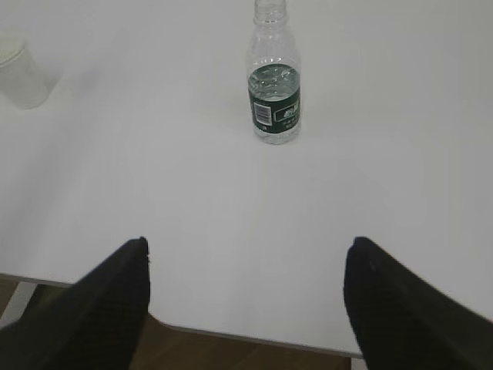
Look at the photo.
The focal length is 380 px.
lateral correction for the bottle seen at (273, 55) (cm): right 3.4
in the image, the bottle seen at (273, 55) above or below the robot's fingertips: above
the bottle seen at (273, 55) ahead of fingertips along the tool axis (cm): 29.6
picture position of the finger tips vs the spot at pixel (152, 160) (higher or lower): lower
